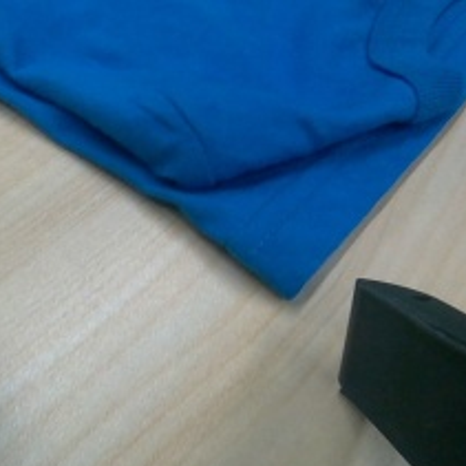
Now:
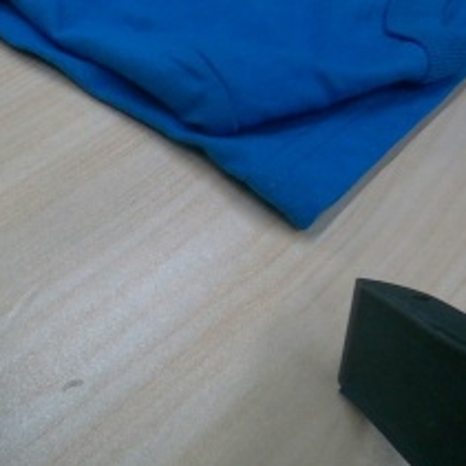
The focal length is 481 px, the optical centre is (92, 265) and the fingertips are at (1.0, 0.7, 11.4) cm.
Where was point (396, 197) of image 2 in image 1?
[387, 255]
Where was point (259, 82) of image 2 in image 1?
[236, 133]
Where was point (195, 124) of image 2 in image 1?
[168, 179]
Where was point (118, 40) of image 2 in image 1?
[81, 81]
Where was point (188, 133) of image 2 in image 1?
[161, 188]
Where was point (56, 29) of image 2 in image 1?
[14, 67]
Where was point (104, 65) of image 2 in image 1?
[68, 109]
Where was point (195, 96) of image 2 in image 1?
[167, 148]
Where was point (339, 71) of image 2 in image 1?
[323, 116]
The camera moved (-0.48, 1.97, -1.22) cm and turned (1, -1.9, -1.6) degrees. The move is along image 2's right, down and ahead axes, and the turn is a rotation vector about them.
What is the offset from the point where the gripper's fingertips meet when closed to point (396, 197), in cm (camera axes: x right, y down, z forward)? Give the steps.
Match in image 1: (387, 255)
Lens distortion: small
Corrected for the turn = (387, 255) rotated by (-1, 1.9, 1.6) degrees = (409, 272)
Disparity in y = 272 - 197 = 75 px
Pixels from centre = 272 - 265 = 7 px
Depth = (focal length * move down - pixels from centre * move ahead) / disparity = (481 * 1.97 - 7 * (-1.22)) / 75 = (947.57 - (-8.54)) / 75 = 956.11 / 75 = 12.7 cm
Right of the camera = (x - centre x) * depth / focal length = (396 - 92) * 12.7 / 481 = 8.0 cm
Down from the camera = (y - centre y) * depth / focal length = (197 - 265) * 12.7 / 481 = -1.8 cm
Offset = (right, down, depth) - fingertips = (8.0, -1.8, 12.7) - (1.0, 0.7, 11.4) = (7.0, -2.5, 1.3) cm
Between the fingers? no
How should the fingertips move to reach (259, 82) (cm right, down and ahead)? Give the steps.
Match in image 1: (236, 133)
Lens distortion: small
Corrected for the turn = (236, 133) rotated by (-1, 1.9, 1.6) degrees = (256, 145)
Disparity in y = 145 - 82 = 63 px
Pixels from centre = 145 - 265 = -120 px
Depth = (focal length * move down - pixels from centre * move ahead) / disparity = (481 * 1.97 - (-120) * (-1.22)) / 63 = (947.57 - 146.4) / 63 = 801.17 / 63 = 12.7 cm
Right of the camera = (x - centre x) * depth / focal length = (259 - 92) * 12.7 / 481 = 4.4 cm
Down from the camera = (y - centre y) * depth / focal length = (82 - 265) * 12.7 / 481 = -4.8 cm
Offset = (right, down, depth) - fingertips = (4.4, -4.8, 12.7) - (1.0, 0.7, 11.4) = (3.4, -5.5, 1.3) cm
Between the fingers? no
